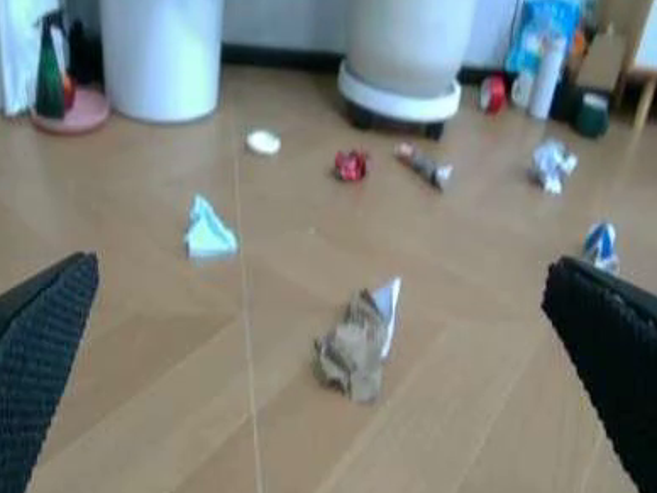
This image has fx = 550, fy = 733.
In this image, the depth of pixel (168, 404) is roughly 801 mm.
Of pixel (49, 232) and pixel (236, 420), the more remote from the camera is pixel (49, 232).
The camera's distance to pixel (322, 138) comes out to 1635 mm.
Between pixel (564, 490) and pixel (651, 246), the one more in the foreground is pixel (564, 490).
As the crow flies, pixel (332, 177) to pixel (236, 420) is 746 mm.
